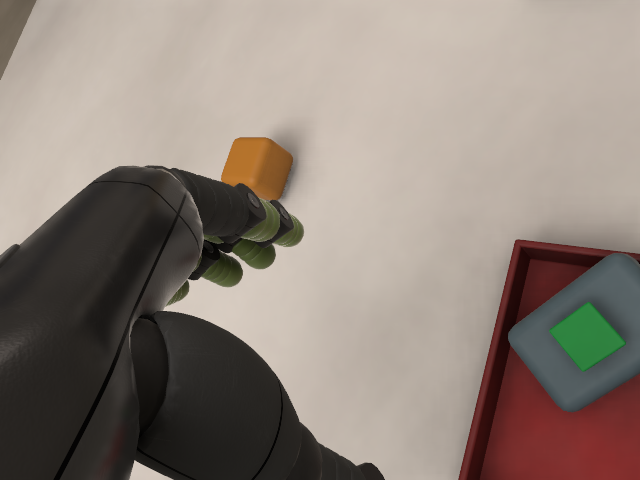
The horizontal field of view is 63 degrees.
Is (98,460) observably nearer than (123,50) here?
Yes

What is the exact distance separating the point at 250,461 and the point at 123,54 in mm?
816

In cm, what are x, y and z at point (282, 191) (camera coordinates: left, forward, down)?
(3.6, 49.4, -4.6)

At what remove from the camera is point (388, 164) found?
44.0 cm

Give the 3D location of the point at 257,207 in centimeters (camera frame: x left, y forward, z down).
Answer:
(2.2, 18.2, -1.1)

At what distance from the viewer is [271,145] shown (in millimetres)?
475

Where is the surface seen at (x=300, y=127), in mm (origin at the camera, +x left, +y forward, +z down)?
(19, 516, -111)

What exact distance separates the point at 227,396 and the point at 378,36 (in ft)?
1.51

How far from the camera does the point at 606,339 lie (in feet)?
0.85

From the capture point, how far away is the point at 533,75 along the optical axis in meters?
0.39

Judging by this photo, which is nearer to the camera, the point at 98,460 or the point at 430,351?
the point at 98,460

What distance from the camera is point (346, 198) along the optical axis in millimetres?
454

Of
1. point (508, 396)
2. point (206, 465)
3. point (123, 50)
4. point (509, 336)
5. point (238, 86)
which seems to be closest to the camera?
point (206, 465)

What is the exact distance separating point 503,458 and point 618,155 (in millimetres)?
205

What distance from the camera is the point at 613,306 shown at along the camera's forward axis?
267 millimetres

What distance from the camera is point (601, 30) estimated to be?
0.37m

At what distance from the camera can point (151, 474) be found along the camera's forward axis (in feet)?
1.57

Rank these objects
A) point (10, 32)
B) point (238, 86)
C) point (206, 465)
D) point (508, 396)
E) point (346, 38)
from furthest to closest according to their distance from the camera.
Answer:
point (10, 32) → point (238, 86) → point (346, 38) → point (508, 396) → point (206, 465)

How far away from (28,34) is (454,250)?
1079 mm

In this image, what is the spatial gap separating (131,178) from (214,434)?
0.210ft

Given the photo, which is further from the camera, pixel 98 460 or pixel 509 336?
pixel 509 336

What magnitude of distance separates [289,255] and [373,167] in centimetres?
10.8

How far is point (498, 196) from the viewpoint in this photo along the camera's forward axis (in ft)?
1.23
